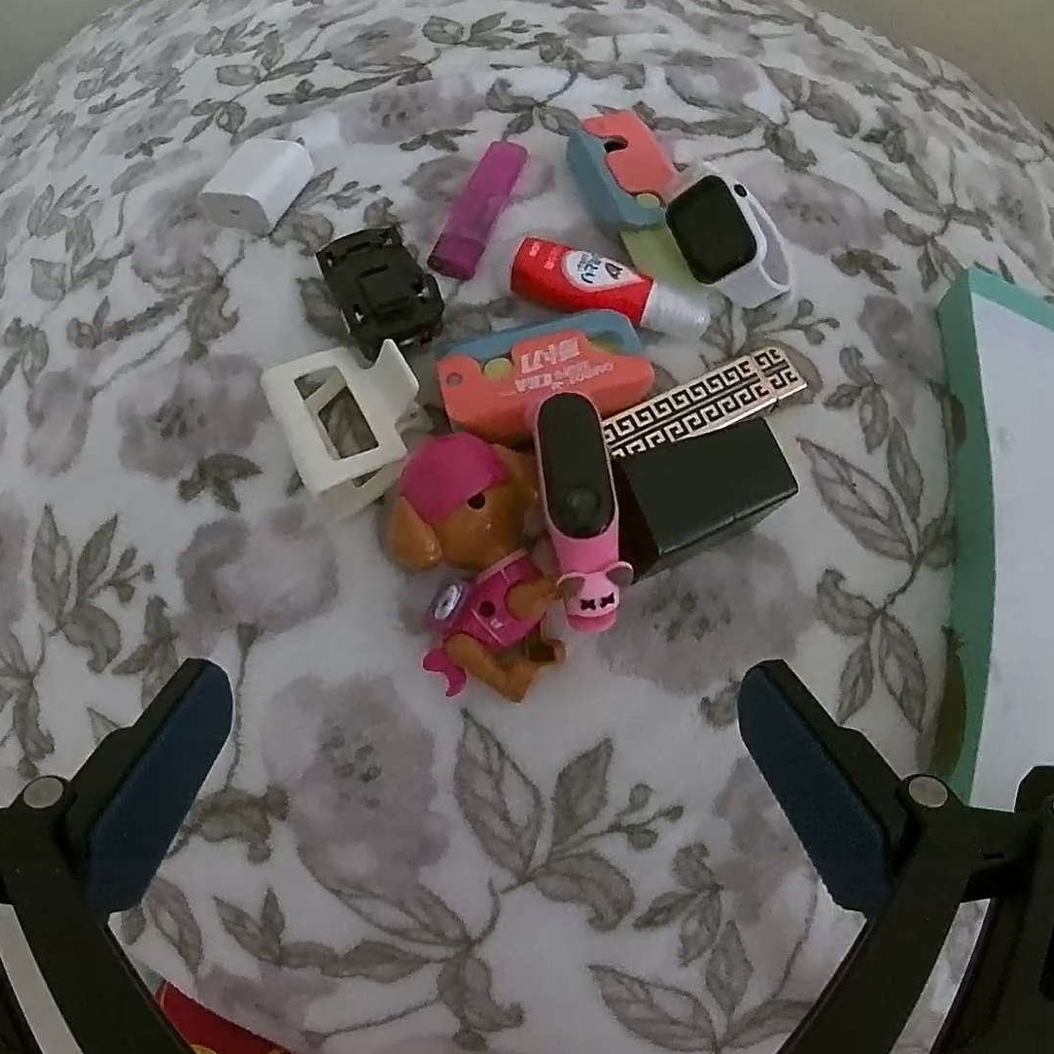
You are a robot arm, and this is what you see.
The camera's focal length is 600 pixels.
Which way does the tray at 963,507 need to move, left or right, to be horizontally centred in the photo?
left
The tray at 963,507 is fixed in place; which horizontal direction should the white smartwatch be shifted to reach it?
right
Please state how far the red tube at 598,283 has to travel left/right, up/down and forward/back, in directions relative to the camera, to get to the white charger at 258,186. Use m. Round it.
left by 0.14 m, then up by 0.06 m, then forward by 0.03 m
